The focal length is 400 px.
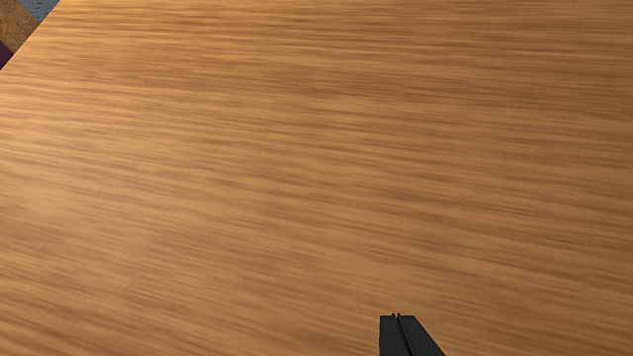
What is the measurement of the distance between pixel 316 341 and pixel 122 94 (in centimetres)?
34.6

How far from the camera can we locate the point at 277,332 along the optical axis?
0.286 metres

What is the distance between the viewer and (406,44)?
0.404 meters

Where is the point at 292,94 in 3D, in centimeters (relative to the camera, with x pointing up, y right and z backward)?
(8.3, -2.4, -40.0)

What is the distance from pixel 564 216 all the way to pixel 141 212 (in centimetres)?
34.3

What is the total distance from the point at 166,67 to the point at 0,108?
213 mm

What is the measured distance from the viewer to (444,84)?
14.54 inches

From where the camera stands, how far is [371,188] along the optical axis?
0.330m

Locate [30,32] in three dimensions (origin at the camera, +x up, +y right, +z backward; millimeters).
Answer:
(545, -1070, -1504)

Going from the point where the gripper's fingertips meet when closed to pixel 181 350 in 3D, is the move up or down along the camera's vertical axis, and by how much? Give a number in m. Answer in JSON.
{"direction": "down", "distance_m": 0.080}

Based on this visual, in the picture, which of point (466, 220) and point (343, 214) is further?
point (343, 214)

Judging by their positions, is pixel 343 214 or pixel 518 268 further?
pixel 343 214

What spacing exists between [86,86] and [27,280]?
9.09 inches

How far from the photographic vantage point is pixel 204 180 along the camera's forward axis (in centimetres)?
36.8

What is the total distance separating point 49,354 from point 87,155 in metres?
0.191

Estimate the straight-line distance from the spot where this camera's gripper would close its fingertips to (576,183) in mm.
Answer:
245

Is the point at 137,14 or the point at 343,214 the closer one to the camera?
the point at 343,214

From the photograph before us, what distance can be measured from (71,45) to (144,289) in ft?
1.216

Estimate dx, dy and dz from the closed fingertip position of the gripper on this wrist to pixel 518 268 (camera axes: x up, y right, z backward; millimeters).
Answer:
(-16, 114, -151)

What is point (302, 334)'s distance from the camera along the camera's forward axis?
0.926 feet

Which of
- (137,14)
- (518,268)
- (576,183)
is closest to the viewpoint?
(518,268)

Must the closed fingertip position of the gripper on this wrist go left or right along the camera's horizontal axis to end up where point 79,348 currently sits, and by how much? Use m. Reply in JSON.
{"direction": "left", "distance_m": 0.207}

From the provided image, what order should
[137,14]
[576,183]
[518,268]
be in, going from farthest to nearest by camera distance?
[137,14], [576,183], [518,268]

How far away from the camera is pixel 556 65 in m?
0.356

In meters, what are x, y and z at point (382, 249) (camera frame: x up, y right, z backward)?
(-0.054, 0.049, -0.302)

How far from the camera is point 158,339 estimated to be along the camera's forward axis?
0.301 metres

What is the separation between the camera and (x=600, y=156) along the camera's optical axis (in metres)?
0.305
